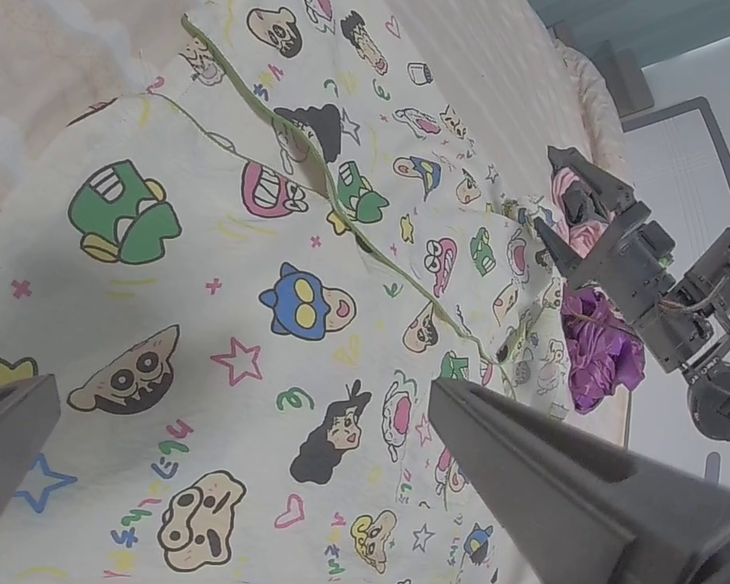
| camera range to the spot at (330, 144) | 24 centimeters |
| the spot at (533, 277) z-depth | 50 centimeters |
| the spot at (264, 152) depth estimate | 22 centimeters |
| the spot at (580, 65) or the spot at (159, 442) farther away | the spot at (580, 65) |
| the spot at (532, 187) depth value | 62 centimeters |
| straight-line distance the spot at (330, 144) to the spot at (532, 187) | 48 centimeters |
